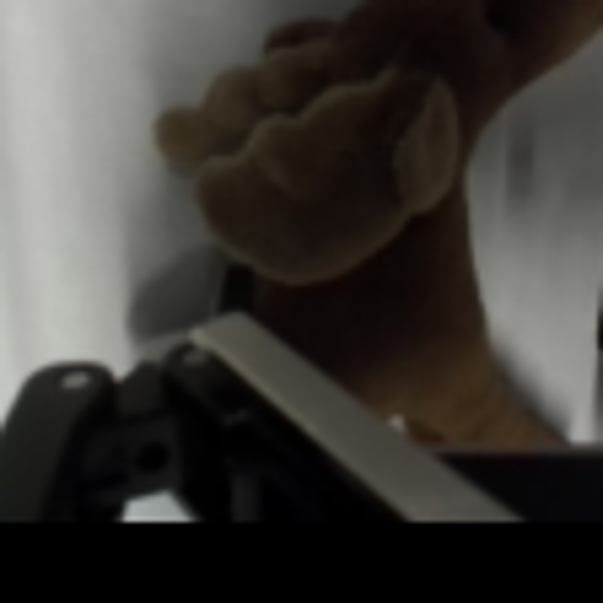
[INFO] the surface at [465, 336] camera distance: 6.9 inches
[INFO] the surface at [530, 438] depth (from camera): 7.8 inches
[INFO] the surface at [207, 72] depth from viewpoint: 7.6 inches
